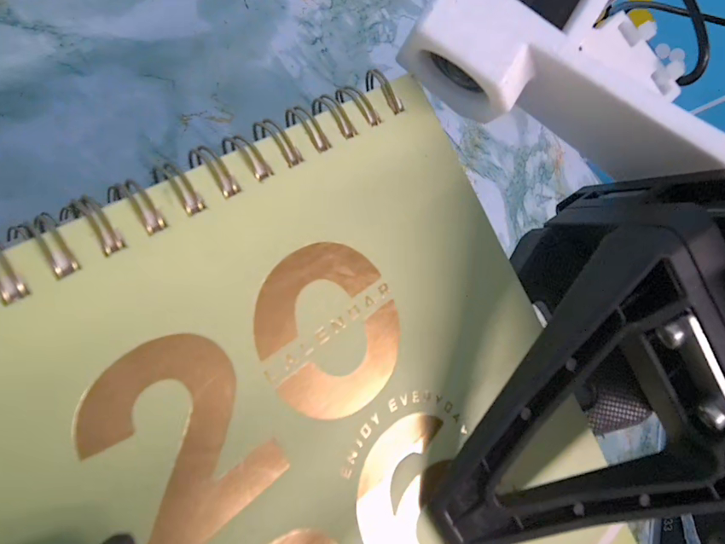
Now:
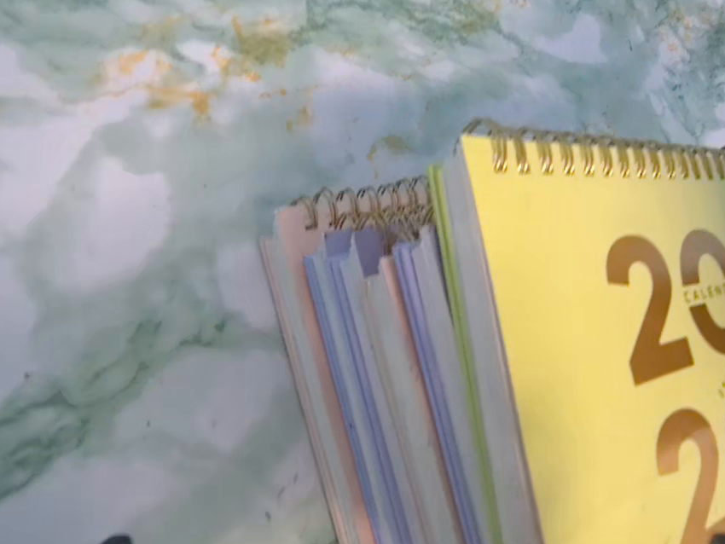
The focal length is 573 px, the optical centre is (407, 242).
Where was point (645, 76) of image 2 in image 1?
[271, 36]
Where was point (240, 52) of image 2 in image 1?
out of view
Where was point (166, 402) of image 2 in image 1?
out of view
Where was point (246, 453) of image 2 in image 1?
out of view
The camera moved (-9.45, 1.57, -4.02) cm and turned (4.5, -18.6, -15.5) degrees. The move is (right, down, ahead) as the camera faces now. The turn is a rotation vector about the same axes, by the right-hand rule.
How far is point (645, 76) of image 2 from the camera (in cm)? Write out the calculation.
In image 1: (271, 36)
Lens distortion: small, but non-square pixels can throw off triangulation
Depth by eye ≈ 36.2 cm
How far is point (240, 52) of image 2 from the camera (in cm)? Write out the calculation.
In image 1: out of view, so can't triangulate
Depth by eye ≈ 20.3 cm
